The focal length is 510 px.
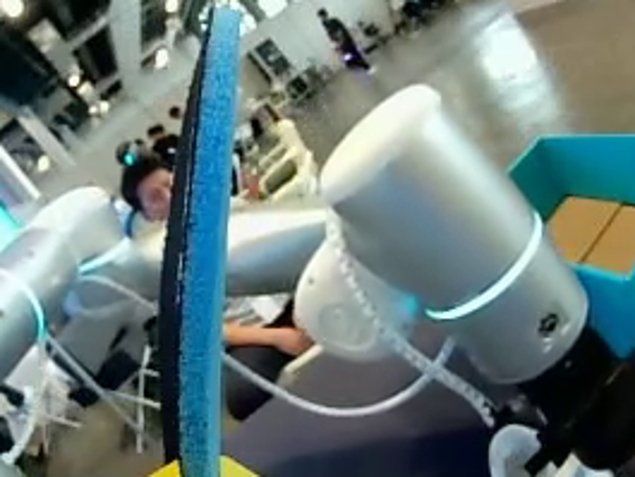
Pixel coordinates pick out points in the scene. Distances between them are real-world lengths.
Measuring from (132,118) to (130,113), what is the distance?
81mm

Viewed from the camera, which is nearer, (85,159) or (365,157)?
(365,157)

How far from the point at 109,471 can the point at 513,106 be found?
3.868 metres

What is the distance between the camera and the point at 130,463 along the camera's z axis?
9.047ft

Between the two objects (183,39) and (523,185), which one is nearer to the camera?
(523,185)

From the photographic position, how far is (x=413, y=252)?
11.08 inches

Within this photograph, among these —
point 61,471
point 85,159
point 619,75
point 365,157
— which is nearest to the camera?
point 365,157

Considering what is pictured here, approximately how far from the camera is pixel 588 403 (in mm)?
313

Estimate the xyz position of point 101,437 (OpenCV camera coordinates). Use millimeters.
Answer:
(-1562, 1488, 3293)

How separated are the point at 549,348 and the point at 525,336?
0.022 metres

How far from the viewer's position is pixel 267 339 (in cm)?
178.6

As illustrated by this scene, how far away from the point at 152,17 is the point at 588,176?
7.554 metres

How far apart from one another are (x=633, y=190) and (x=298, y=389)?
737 millimetres

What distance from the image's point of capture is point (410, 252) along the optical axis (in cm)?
28.2

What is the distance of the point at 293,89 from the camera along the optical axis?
7.438 meters

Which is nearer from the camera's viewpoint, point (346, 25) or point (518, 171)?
point (518, 171)

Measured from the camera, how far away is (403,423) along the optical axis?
72.7cm

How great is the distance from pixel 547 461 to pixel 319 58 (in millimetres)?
7724

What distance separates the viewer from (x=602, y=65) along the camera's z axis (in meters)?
3.167

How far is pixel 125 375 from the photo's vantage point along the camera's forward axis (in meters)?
2.604

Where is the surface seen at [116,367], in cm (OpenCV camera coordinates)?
(-111.7, 73.0, 260.8)

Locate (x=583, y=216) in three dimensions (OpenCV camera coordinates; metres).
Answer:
(0.493, -0.046, 0.835)

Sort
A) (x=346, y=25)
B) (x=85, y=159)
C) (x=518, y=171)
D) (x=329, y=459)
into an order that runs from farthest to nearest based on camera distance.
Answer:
(x=346, y=25) → (x=85, y=159) → (x=518, y=171) → (x=329, y=459)
